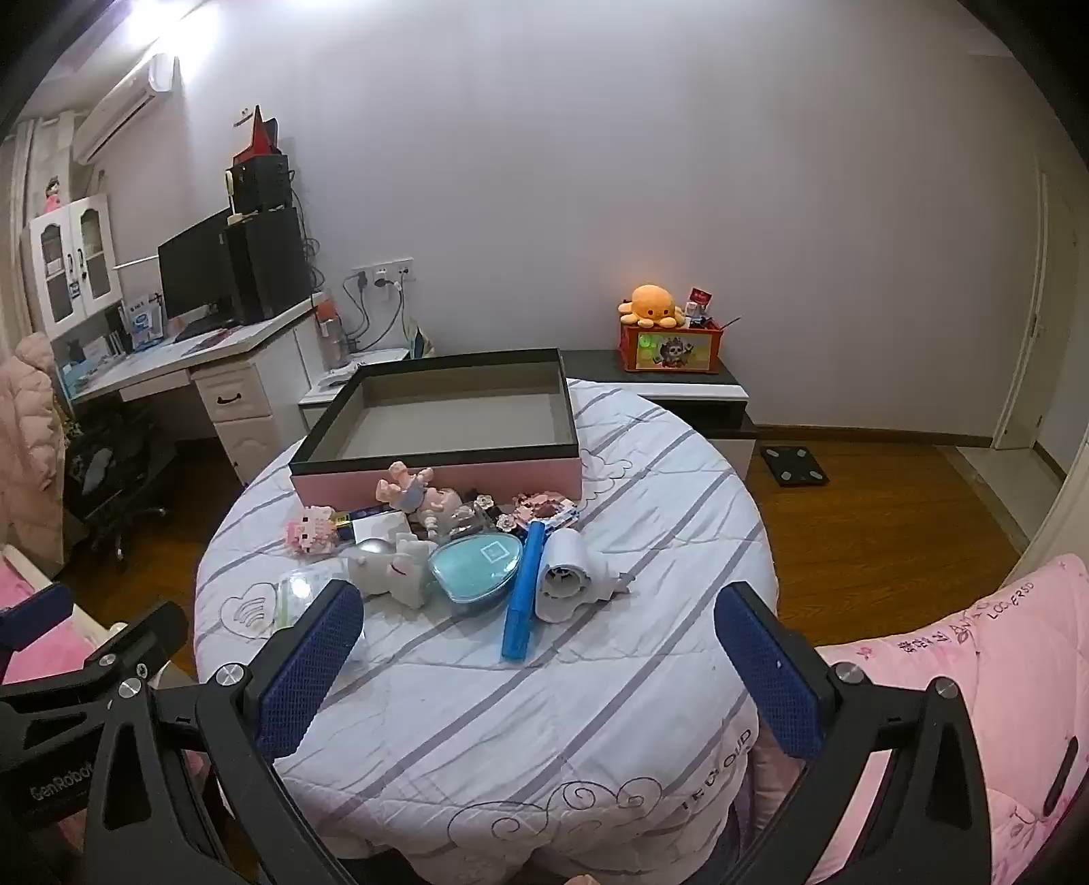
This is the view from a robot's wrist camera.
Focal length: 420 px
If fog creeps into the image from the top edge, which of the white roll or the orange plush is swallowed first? The orange plush.
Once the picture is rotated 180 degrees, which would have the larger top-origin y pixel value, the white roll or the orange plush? The orange plush.
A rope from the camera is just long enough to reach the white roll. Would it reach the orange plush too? No.
